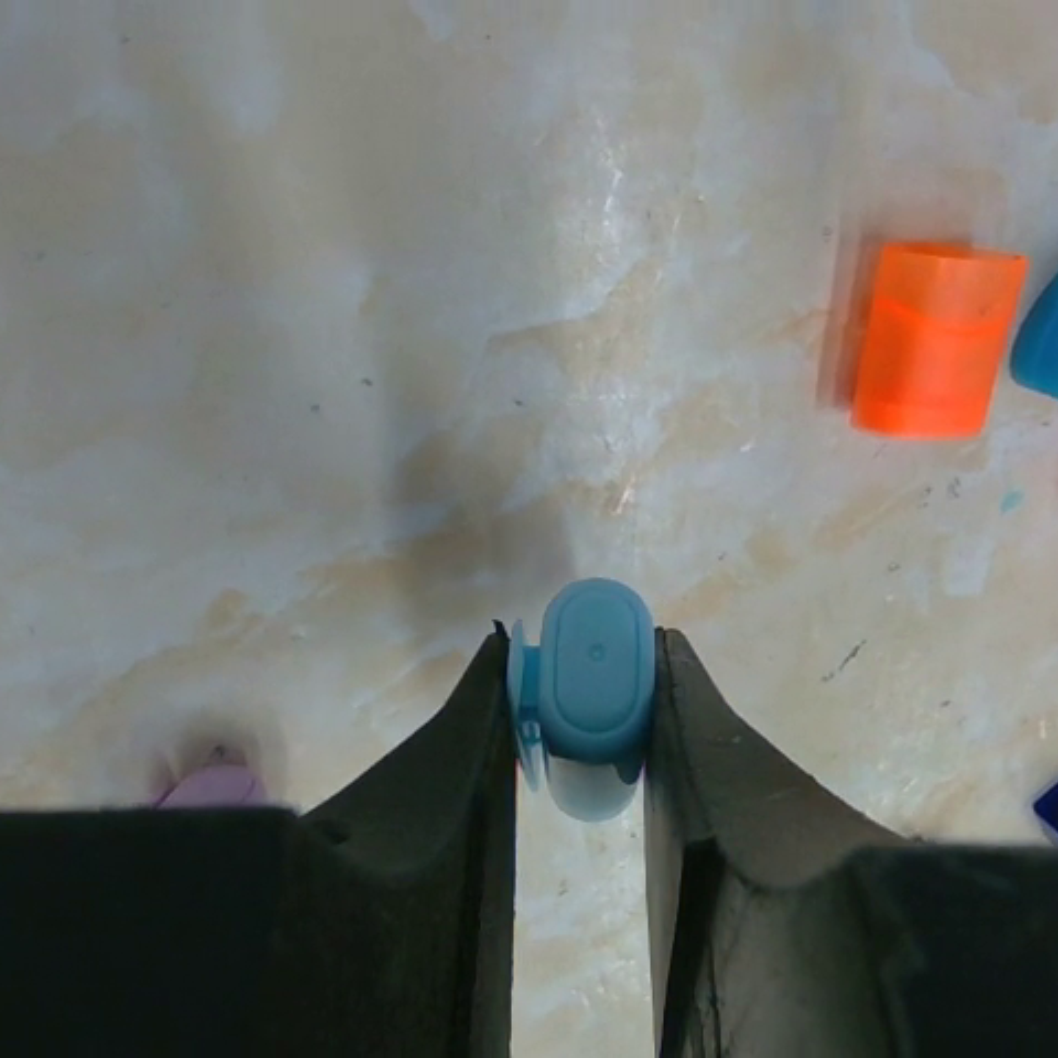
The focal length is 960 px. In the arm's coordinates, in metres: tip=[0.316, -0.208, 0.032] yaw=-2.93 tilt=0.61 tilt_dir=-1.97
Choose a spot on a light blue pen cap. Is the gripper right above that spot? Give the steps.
Light blue pen cap: at (594, 702)
Going straight down, the gripper lands at: (553, 605)
Error right in the picture ≈ -0.011 m (measured in the arm's xy plane; from this camera angle, the point appears right of the landing spot)
Error up in the picture ≈ 0.011 m (measured in the arm's xy plane; from this camera angle, the point appears below the landing spot)
Picture right, in the arm's axes = (cos(yaw), sin(yaw)) = (cos(-2.93), sin(-2.93)) = (-0.978, -0.210)
Picture up, in the arm's axes = (-sin(yaw), cos(yaw)) = (0.210, -0.978)
Move = error right × picture right + error up × picture up = -0.011 × (-0.978, -0.210) + 0.011 × (0.210, -0.978) = (0.013, -0.008) m
Target = tip + move = (0.316, -0.208) + (0.013, -0.008) = (0.329, -0.216) m
Distance to move = √(0.013² + (-0.008)²) = 0.015 m
Lined up (within 0.02 m)? 0.015 < 0.02, so yes
